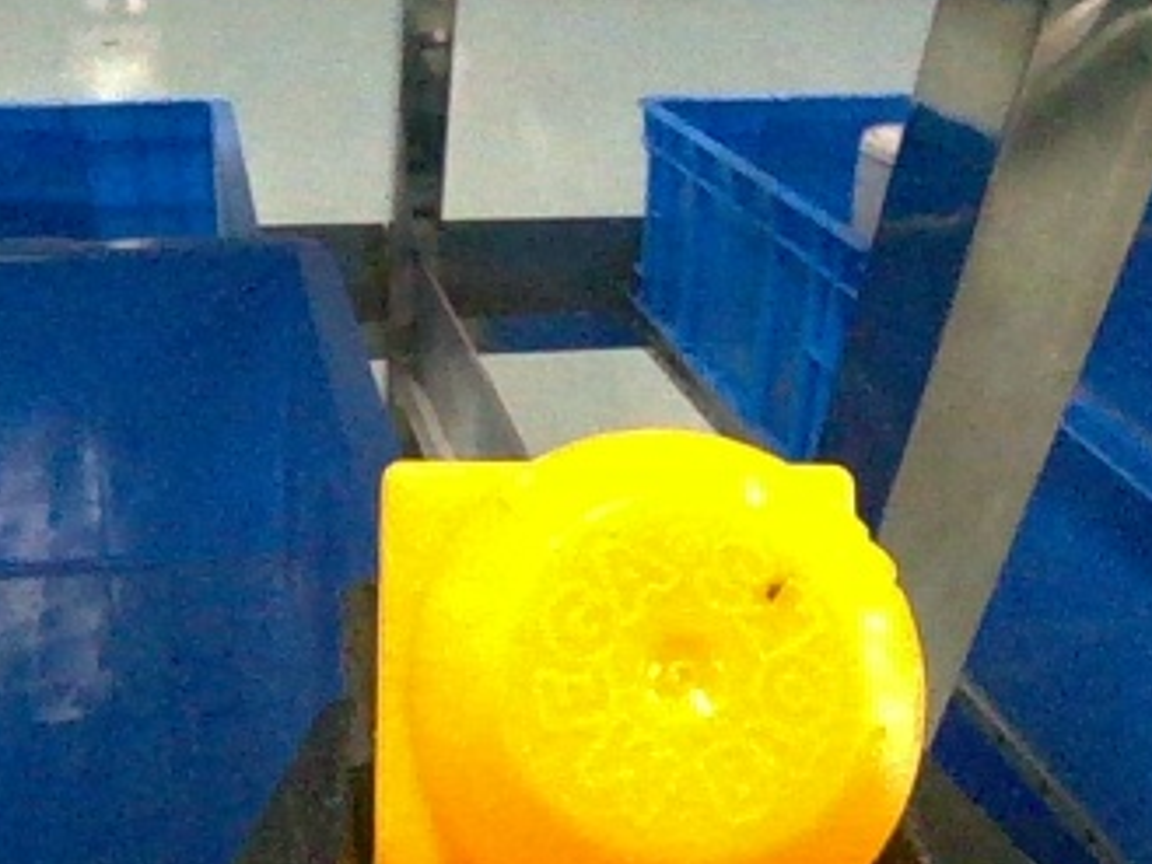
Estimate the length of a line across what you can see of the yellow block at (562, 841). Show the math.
Real size ≈ 2.7 cm
Endpoints: (376, 841), (884, 841)
Size in pixels = 884 − 376 = 508 px
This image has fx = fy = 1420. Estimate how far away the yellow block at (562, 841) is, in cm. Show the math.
Distance = focal length × real size / size in pixels = 1420 × 2.7 / 508 = 7.5 cm
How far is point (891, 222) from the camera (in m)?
0.312
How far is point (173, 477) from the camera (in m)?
0.700
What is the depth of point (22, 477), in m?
0.687
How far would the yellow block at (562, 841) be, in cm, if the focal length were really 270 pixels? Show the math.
Distance = focal length × real size / size in pixels = 270 × 2.7 / 508 = 1.4 cm
